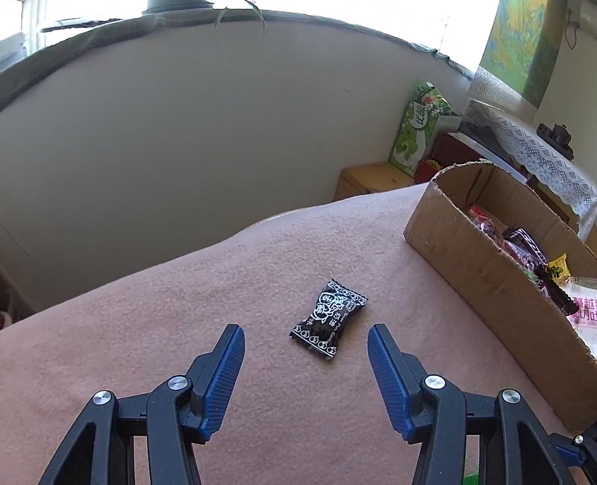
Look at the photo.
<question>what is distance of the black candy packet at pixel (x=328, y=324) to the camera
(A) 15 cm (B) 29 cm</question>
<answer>(A) 15 cm</answer>
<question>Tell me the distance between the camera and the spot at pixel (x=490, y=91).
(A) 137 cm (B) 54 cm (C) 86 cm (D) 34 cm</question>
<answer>(C) 86 cm</answer>
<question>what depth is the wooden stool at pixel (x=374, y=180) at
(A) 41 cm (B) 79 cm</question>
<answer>(B) 79 cm</answer>
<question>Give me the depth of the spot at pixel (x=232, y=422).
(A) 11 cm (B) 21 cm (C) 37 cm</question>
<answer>(A) 11 cm</answer>
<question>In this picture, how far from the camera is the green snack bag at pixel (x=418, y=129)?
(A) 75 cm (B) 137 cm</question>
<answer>(A) 75 cm</answer>
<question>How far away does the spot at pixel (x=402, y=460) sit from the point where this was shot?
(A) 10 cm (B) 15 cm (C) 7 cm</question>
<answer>(A) 10 cm</answer>
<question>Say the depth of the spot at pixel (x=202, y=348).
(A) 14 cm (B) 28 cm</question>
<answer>(A) 14 cm</answer>
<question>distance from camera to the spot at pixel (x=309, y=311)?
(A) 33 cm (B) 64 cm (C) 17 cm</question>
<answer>(C) 17 cm</answer>
